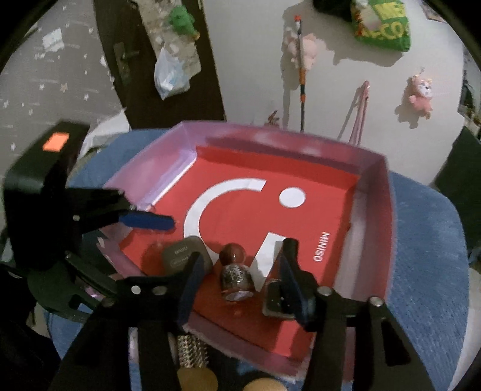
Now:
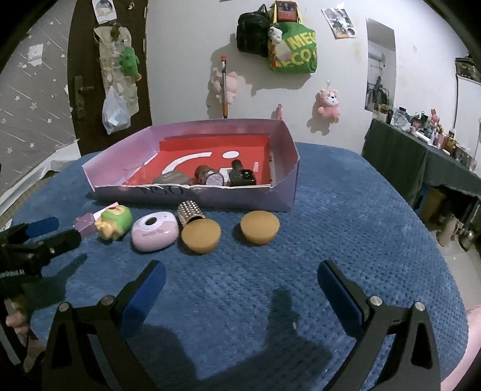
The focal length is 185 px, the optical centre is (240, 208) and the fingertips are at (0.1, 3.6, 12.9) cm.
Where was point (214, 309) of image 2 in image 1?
out of view
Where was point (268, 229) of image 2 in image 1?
out of view
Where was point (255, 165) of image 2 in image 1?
[322, 241]
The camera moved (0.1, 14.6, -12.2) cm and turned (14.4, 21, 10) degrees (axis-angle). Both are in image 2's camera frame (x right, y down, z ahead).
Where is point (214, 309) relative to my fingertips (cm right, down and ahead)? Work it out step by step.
In image 1: out of view, so can't triangulate
Estimated depth ≈ 12.3 cm
Right of the camera ≈ -2.0 cm
Down from the camera ≈ 7.5 cm
Offset = (right, down, depth) - fingertips = (-2.0, 7.5, 12.3) - (0.1, 3.6, 12.9) = (-2.1, 3.9, -0.6) cm
Between the fingers? no
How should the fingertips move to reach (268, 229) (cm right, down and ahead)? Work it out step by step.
In image 1: out of view, so can't triangulate
Estimated depth ≈ 17.0 cm
Right of the camera = (x - centre x) × depth / focal length = (268 - 240) × 17.0 / 185 = 2.6 cm
Down from the camera = (y - centre y) × depth / focal length = (229 - 208) × 17.0 / 185 = 1.9 cm
Offset = (right, down, depth) - fingertips = (2.6, 1.9, 17.0) - (0.1, 3.6, 12.9) = (2.5, -1.7, 4.1) cm
Between the fingers? no
